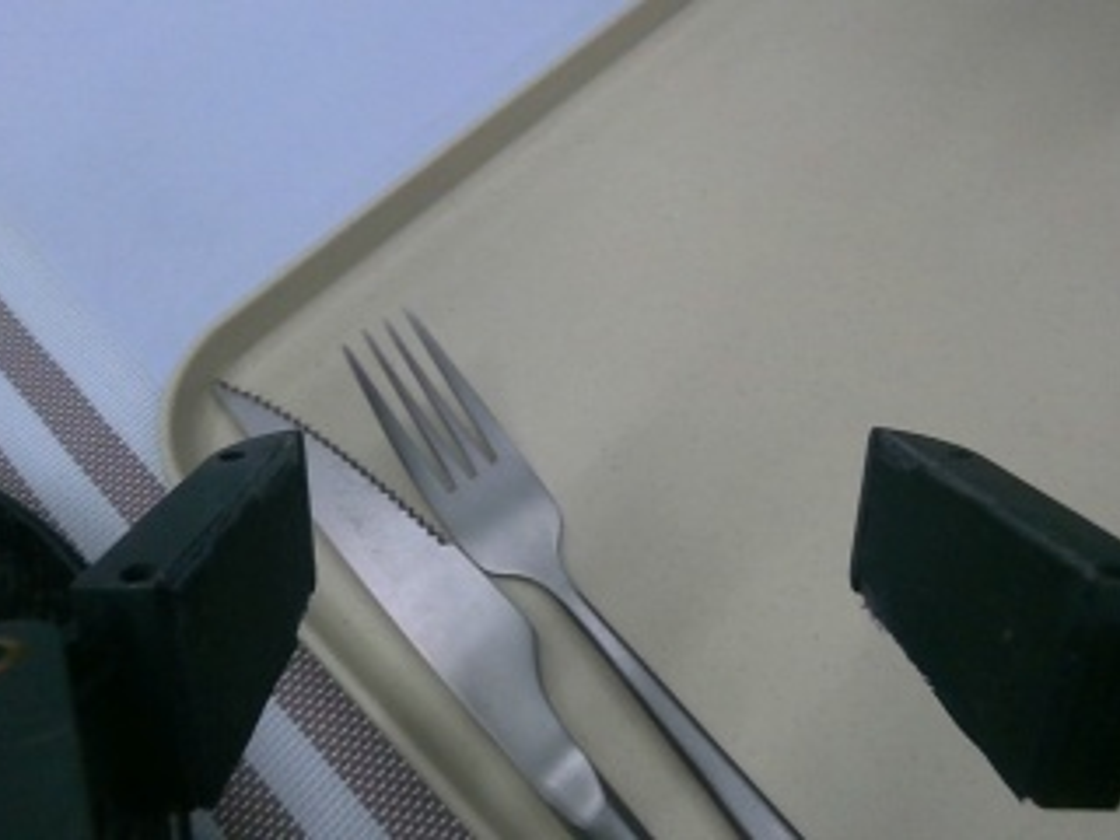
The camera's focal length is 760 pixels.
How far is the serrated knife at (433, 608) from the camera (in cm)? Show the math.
True size ≈ 2.1 cm
Opposite edges: (403, 634), (478, 571)
Size in the image = √((478 − 403)² + (634 − 571)²) = 98 px
Depth = focal length × true size / size in the image = 760 × 2.1 / 98 = 16.3 cm
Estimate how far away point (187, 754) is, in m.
0.068
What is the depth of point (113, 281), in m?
0.209
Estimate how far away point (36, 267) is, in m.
0.211
